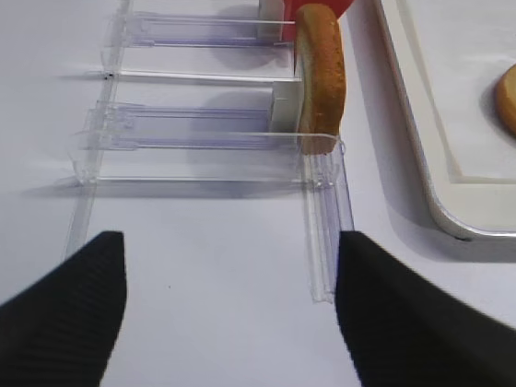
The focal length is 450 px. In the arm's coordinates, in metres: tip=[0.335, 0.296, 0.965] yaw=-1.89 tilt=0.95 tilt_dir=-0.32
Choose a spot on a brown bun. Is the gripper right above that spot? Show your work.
Brown bun: at (510, 87)
Going straight down, the gripper lands at: (230, 364)
Offset right in the image ≈ 0.220 m
Offset up in the image ≈ 0.194 m
Image right, in the arm's axes = (cos(yaw), sin(yaw)) = (cos(-1.89), sin(-1.89)) = (-0.314, -0.949)
Image up, in the arm's axes = (-sin(yaw), cos(yaw)) = (0.949, -0.314)
Move = offset right × image right + offset up × image up = 0.220 × (-0.314, -0.949) + 0.194 × (0.949, -0.314) = (0.115, -0.270) m
New position = tip + move = (0.335, 0.296) + (0.115, -0.270) = (0.450, 0.026) m
Length of the move = √(0.115² + (-0.270)²) = 0.293 m
Lined up (within 0.02 m)? 0.293 ≥ 0.02, so no
